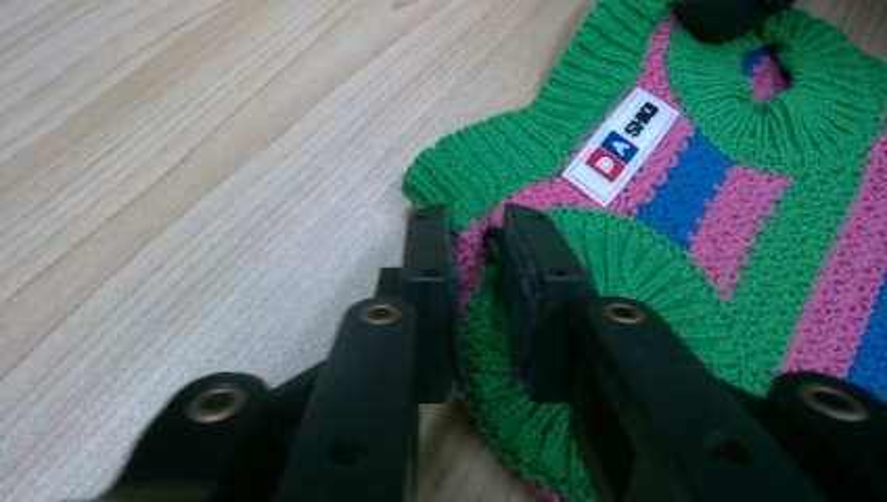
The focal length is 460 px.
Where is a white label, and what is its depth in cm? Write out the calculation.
Pixel: (620, 145)
Endpoints: (599, 128), (644, 162)
Apparent size = sqrt((644 - 599)**2 + (162 - 128)**2) = 56 px
Physical size ~ 1.5 cm
Distance = focal length * physical size / apparent size = 460 * 1.5 / 56 = 12.3 cm
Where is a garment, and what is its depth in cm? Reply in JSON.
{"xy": [737, 237], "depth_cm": 11.5}
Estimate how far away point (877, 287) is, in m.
0.111
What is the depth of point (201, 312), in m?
0.107
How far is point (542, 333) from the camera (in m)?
0.077
